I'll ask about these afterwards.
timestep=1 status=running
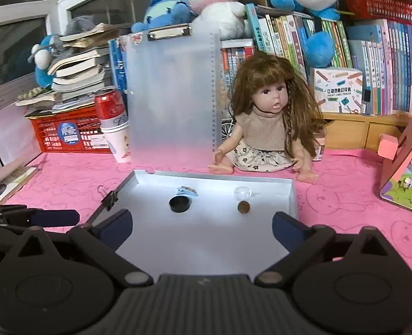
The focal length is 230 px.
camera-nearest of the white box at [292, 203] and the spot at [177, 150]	the white box at [292, 203]
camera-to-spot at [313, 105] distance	39.8 cm
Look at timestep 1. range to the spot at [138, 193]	42.4 cm
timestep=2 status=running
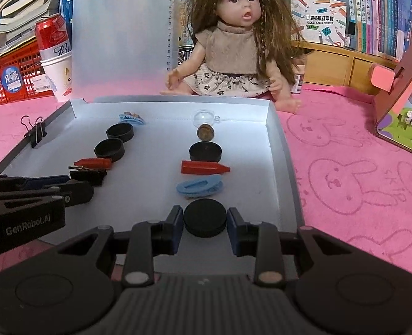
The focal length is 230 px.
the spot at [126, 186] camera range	20.8 cm
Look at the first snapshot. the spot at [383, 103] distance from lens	40.6 cm
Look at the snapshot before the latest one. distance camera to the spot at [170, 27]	42.5 cm
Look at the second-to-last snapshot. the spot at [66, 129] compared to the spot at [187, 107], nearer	the spot at [187, 107]
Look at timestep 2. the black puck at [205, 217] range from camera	17.0 cm
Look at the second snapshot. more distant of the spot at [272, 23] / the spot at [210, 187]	the spot at [272, 23]
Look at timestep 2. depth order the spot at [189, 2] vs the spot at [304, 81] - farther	the spot at [304, 81]
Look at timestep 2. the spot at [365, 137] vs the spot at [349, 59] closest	the spot at [365, 137]
